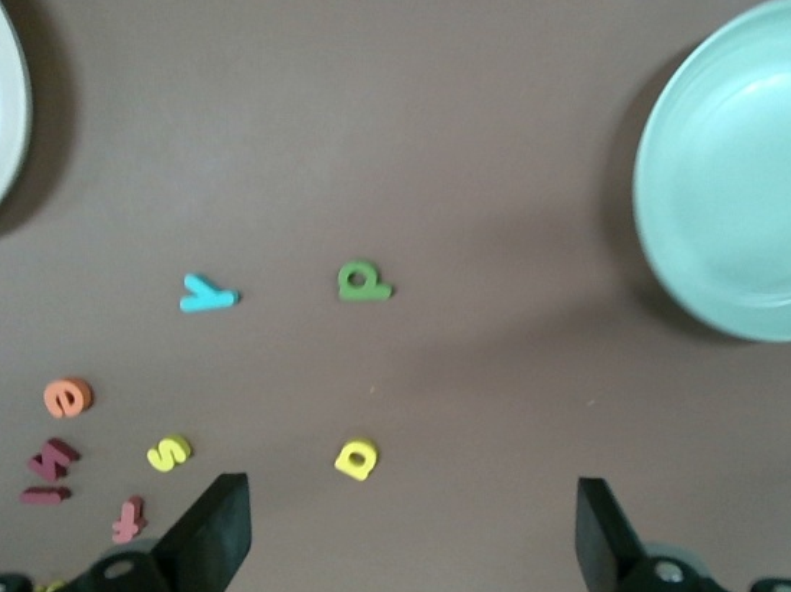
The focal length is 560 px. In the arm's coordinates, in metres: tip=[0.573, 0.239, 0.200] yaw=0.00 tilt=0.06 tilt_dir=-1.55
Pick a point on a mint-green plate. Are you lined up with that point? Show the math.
Mint-green plate: pixel (772, 183)
Where the gripper would land: (434, 323)
Error right in the image: about 0.211 m
Error up in the image: about 0.089 m
Image right, in the arm's axes = (cos(yaw), sin(yaw)) = (cos(0.00), sin(0.00)) = (1.000, 0.000)
Image up, in the arm's axes = (-sin(yaw), cos(yaw)) = (0.000, 1.000)
Move = error right * image right + error up * image up = 0.211 * (1.000, 0.000) + 0.089 * (0.000, 1.000) = (0.211, 0.089) m
Goal = tip + move = (0.573, 0.239) + (0.211, 0.089) = (0.784, 0.328) m
Length of the move = sqrt(0.211^2 + 0.089^2) = 0.229 m
Lined up (within 0.02 m)? 0.229 >= 0.02, so no
